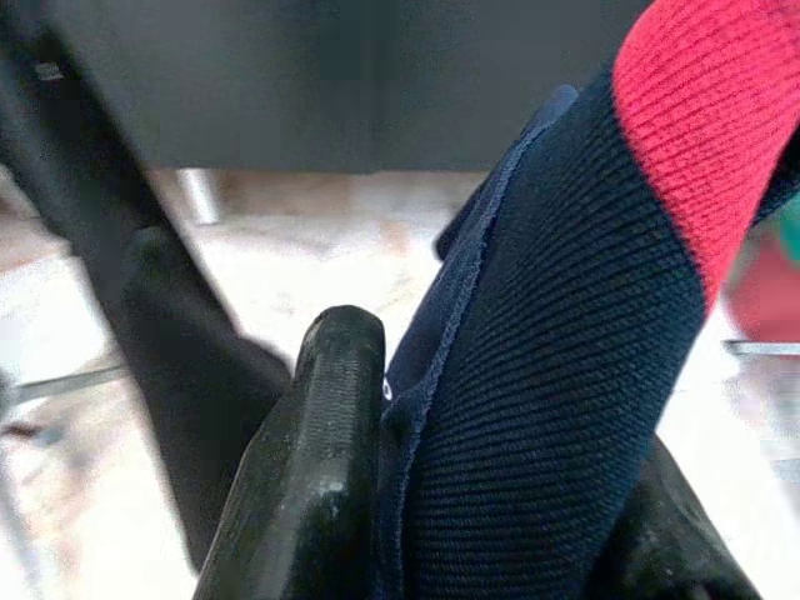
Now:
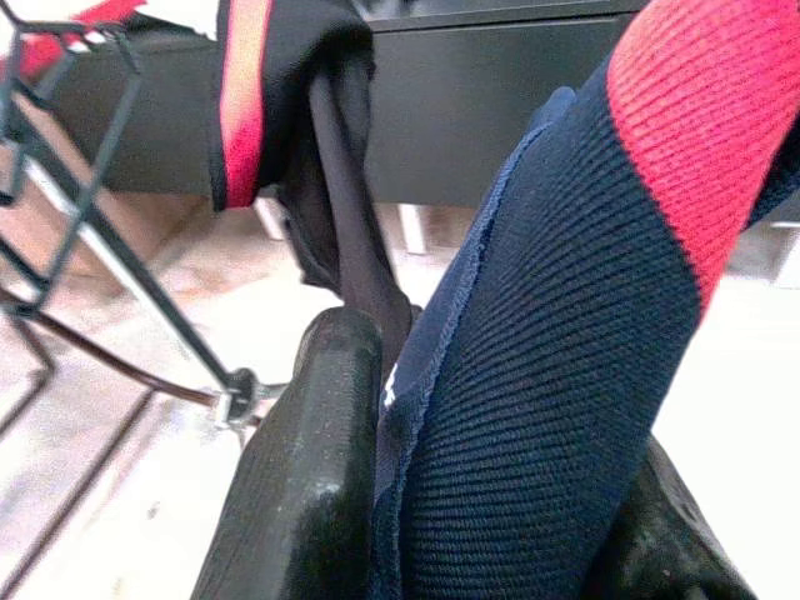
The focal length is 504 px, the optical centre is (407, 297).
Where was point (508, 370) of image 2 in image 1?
on the gripper
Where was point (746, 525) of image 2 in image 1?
hidden
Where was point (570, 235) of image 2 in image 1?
on the gripper
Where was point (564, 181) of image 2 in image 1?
on the gripper
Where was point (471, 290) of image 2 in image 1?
on the gripper
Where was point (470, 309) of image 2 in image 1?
on the gripper
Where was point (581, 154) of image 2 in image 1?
on the gripper
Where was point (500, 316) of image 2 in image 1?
on the gripper
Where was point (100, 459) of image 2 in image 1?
out of view
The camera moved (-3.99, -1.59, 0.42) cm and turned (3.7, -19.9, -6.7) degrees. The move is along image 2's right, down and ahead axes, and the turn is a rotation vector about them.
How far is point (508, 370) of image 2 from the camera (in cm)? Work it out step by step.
In image 1: it moves with the camera, so can't triangulate
Depth by eye ≈ 5.9 cm
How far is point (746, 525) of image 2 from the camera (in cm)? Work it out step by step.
In image 1: hidden, so can't triangulate
Depth by eye ≈ 70.0 cm
